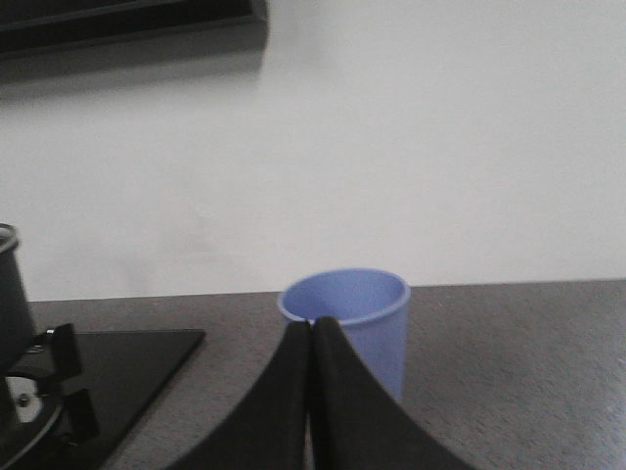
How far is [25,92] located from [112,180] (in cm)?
13.7

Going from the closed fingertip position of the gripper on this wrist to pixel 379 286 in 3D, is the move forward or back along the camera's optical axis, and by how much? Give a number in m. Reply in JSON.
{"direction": "forward", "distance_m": 0.211}

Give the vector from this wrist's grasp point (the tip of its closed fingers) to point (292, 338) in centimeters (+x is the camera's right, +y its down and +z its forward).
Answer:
(-0.6, -0.8, -1.7)

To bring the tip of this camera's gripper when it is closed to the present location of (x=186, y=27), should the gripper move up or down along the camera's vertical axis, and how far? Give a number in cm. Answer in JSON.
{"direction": "up", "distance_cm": 21.7}

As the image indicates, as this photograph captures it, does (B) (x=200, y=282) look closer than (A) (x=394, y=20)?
No

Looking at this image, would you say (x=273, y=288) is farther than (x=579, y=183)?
Yes

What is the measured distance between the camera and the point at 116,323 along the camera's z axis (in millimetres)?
553

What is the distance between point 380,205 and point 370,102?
113mm

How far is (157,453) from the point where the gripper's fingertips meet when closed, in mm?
282

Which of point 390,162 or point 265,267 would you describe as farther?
point 265,267

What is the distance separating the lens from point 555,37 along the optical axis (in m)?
0.459

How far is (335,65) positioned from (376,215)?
17.0 centimetres

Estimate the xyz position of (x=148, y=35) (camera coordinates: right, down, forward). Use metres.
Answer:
(-0.163, -0.183, 0.468)

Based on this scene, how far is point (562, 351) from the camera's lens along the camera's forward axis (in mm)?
394

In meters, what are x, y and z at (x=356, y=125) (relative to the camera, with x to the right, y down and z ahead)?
(0.044, -0.108, 0.523)

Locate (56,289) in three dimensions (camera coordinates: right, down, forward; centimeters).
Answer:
(-33.9, 8.4, 62.8)

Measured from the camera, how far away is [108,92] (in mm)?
547

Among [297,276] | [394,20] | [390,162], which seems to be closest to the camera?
[394,20]

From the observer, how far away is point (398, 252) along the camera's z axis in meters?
0.553

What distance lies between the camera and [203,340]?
1.619ft

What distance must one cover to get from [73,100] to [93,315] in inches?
9.98

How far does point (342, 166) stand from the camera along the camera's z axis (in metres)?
0.537

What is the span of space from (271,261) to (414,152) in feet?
0.694

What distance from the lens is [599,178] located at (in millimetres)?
482

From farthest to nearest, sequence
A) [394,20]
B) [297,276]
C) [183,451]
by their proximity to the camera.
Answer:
[297,276] → [394,20] → [183,451]

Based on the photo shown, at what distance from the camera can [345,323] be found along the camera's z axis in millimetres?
264

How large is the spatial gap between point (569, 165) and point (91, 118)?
1.716 feet
